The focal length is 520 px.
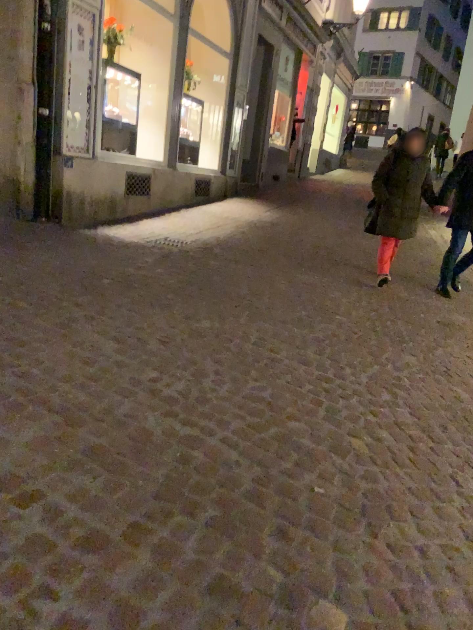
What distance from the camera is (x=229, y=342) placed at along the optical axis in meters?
3.30

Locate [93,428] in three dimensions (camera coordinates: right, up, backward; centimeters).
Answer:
(-58, -49, -213)

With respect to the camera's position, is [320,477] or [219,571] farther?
[320,477]

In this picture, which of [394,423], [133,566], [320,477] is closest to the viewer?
[133,566]

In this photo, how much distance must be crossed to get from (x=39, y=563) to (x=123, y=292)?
2580 mm

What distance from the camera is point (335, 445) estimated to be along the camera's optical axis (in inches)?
92.6

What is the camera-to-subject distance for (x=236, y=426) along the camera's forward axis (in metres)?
2.36

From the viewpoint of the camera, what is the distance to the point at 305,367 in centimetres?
314

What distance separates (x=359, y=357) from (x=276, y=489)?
1.68 meters

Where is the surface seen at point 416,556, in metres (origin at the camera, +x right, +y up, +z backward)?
(0.62, -0.85, -1.78)

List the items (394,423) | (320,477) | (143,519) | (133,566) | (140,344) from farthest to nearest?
(140,344) > (394,423) > (320,477) > (143,519) > (133,566)

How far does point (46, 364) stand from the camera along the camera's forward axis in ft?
8.47

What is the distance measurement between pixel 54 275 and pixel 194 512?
275 centimetres

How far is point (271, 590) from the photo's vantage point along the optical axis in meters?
1.52

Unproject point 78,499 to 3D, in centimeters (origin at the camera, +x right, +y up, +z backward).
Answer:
(-52, -63, -171)

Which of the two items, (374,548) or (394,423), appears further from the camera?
(394,423)

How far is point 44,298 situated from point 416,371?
252cm

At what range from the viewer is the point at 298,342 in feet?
11.5

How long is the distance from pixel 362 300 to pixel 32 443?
3.51m

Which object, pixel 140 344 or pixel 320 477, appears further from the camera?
pixel 140 344

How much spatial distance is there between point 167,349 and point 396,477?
144cm

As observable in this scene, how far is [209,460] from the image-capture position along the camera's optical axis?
2072mm

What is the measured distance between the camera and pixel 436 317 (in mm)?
4684
